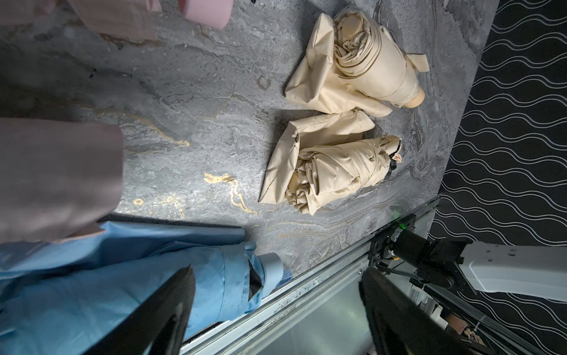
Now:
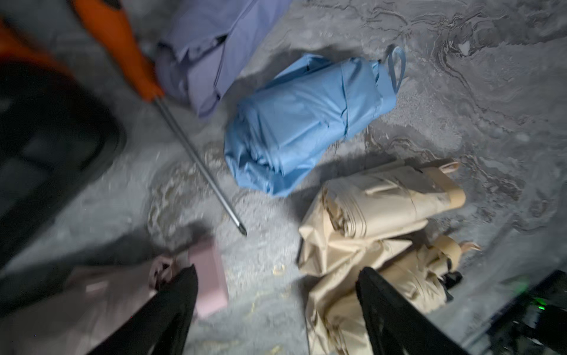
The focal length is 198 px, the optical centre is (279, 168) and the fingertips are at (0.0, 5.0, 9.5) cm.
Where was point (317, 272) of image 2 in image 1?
[306, 100]
